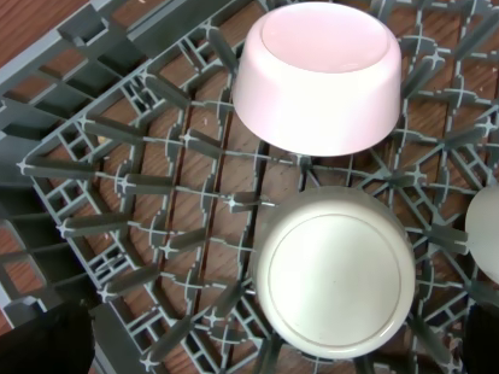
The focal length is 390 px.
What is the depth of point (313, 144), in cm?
23.3
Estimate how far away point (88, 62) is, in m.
0.30
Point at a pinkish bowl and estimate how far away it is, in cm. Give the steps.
Location: (317, 77)
Opposite edges: (236, 79), (400, 79)
Size in the image = 400 - 236 = 164 px
Physical size ~ 10.0 cm
Distance from the camera = focal length * physical size / size in the image = 390 * 10.0 / 164 = 23.8 cm
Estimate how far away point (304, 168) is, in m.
0.33
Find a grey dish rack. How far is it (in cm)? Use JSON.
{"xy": [5, 168], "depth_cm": 32.0}
